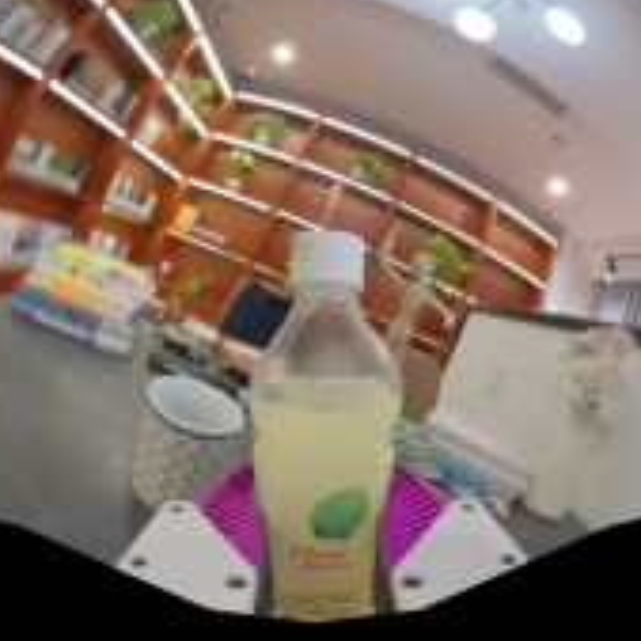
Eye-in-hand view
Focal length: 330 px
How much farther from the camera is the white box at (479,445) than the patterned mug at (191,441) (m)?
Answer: 0.29 m.
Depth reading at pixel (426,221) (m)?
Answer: 2.45 m.
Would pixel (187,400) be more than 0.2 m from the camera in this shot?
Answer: Yes.
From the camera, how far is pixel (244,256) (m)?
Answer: 2.55 m.
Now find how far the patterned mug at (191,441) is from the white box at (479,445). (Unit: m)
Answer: 0.48 m.
